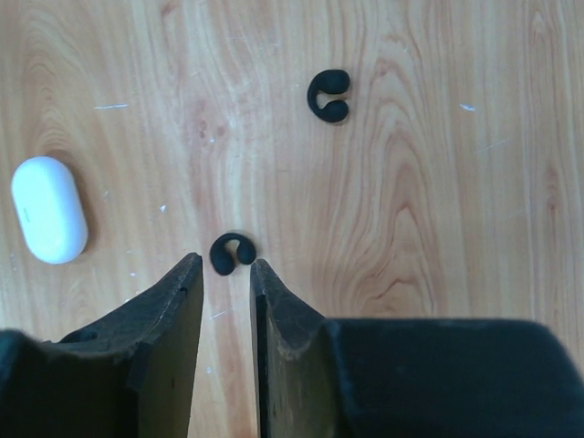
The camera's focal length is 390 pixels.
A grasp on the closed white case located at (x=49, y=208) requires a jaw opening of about 3.9 cm.
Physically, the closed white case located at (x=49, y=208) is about 6.6 cm in length.
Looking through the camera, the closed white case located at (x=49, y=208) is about 23.2 cm away.
